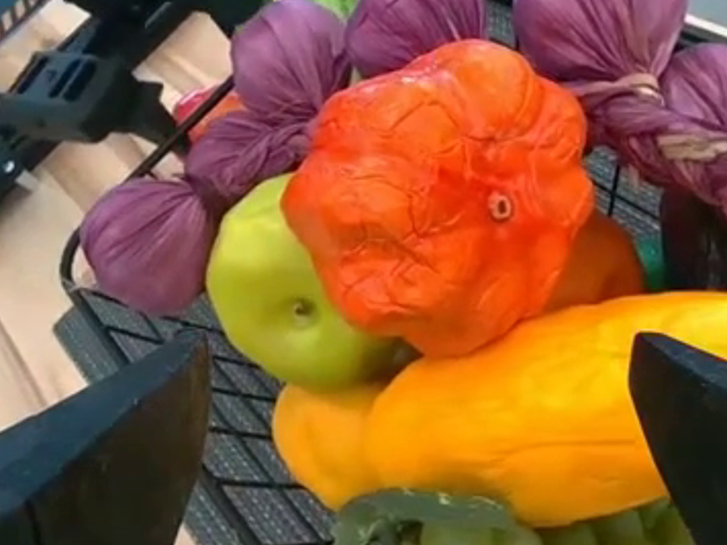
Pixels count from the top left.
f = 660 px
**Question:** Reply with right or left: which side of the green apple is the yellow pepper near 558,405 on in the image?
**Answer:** right

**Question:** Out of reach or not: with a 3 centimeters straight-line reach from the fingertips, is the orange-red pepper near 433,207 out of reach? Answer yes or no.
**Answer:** yes

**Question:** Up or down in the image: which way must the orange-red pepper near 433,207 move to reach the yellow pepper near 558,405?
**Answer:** down

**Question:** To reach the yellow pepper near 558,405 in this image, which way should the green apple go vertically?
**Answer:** down

